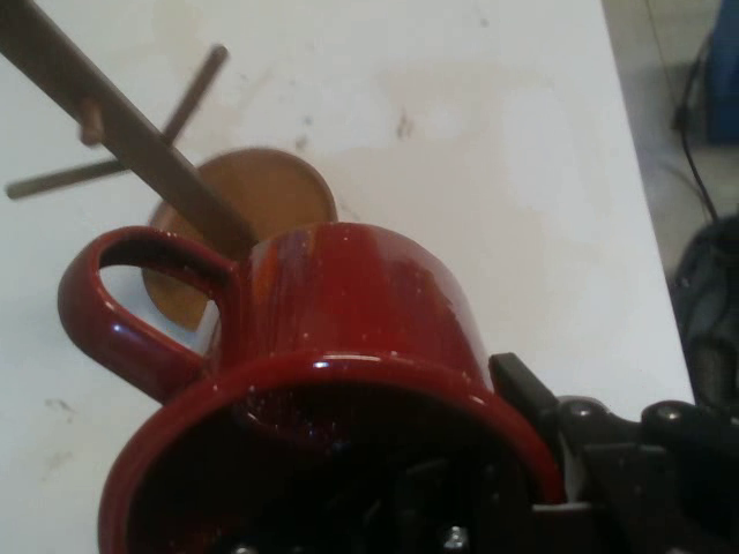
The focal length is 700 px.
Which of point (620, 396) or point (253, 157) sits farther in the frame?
point (253, 157)

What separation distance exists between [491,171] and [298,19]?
22.2 cm

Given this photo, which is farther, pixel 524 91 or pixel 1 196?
pixel 1 196

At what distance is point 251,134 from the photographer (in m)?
0.555

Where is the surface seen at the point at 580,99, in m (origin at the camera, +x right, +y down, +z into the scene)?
(0.148, -0.125, 0.497)

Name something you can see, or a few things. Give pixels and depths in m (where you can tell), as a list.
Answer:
- mug tree (139,163): 0.377 m
- red mug (334,381)

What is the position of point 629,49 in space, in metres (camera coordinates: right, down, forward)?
(0.432, -0.379, 1.175)

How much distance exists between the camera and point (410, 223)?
493 mm

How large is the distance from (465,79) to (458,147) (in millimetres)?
58

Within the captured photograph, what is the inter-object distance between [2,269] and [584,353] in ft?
1.475

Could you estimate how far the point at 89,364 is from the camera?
0.514 metres

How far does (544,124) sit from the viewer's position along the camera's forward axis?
0.497 meters

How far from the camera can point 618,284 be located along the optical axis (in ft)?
1.455

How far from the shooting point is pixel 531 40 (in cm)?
52.4

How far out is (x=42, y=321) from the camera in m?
0.538

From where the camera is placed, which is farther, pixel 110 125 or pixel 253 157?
pixel 253 157

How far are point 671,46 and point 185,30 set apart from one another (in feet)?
2.843

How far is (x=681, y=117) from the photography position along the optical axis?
1.101 metres
